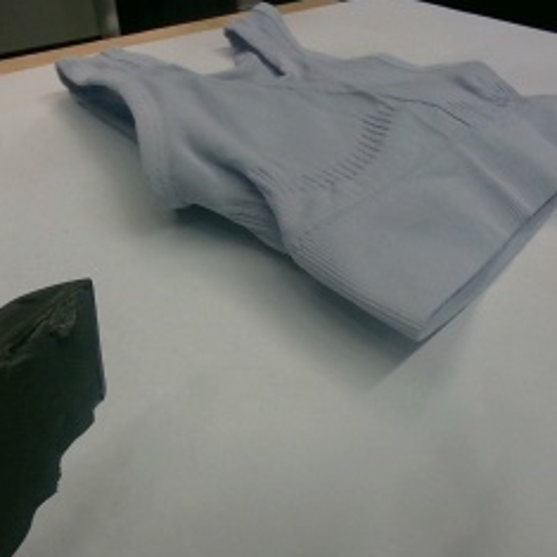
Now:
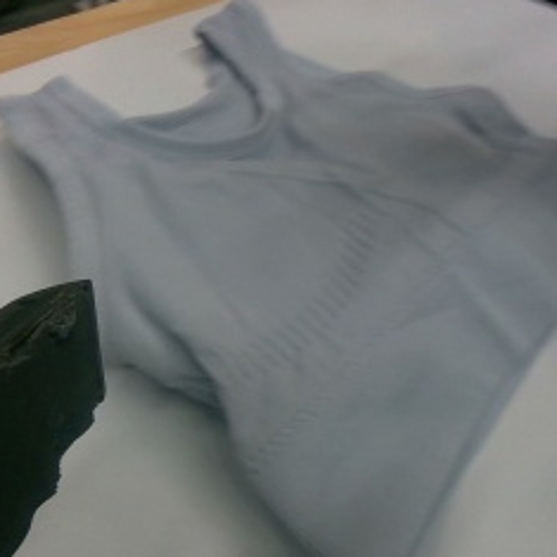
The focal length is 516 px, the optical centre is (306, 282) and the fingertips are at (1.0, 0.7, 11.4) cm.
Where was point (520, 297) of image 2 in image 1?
[521, 175]
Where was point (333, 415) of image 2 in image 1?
[366, 221]
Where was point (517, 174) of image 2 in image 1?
[512, 111]
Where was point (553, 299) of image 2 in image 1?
[551, 179]
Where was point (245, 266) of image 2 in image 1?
[283, 137]
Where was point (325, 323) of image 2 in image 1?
[354, 171]
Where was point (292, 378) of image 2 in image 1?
[330, 196]
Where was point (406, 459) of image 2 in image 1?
[430, 258]
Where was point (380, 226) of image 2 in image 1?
[395, 116]
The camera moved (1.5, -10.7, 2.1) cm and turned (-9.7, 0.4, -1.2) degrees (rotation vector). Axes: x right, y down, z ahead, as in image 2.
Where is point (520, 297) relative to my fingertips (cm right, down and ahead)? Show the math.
In image 1: (521, 175)
Lens distortion: small
Corrected for the turn = (521, 175) rotated by (9.7, -0.4, 1.2) degrees = (531, 85)
Shift in y = 85 - 297 = -212 px
Pixels from centre = 85 - 282 = -197 px
Depth = (focal length * move down - pixels from centre * move ahead) / shift = (516 * (-10.7) - (-197) * 2.1) / (-212) = (-5521.2 - (-413.7)) / (-212) = -5107.5 / (-212) = 24.1 cm
Right of the camera = (x - centre x) * depth / focal length = (520 - 306) * 24.1 / 516 = 10.0 cm
Down from the camera = (y - centre y) * depth / focal length = (297 - 282) * 24.1 / 516 = 0.7 cm
Offset = (right, down, depth) - fingertips = (10.0, 0.7, 24.1) - (1.0, 0.7, 11.4) = (9.0, 0.0, 12.7) cm
Between the fingers? no
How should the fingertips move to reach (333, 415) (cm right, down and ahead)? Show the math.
In image 1: (366, 221)
Lens distortion: small
Corrected for the turn = (366, 221) rotated by (9.7, -0.4, 1.2) degrees = (367, 131)
Shift in y = 131 - 415 = -284 px
Pixels from centre = 131 - 282 = -151 px
Depth = (focal length * move down - pixels from centre * move ahead) / shift = (516 * (-10.7) - (-151) * 2.1) / (-284) = (-5521.2 - (-317.1)) / (-284) = -5204.1 / (-284) = 18.3 cm
Right of the camera = (x - centre x) * depth / focal length = (333 - 306) * 18.3 / 516 = 1.0 cm
Down from the camera = (y - centre y) * depth / focal length = (415 - 282) * 18.3 / 516 = 4.7 cm
Offset = (right, down, depth) - fingertips = (1.0, 4.7, 18.3) - (1.0, 0.7, 11.4) = (0.0, 4.0, 6.9) cm
Between the fingers? no
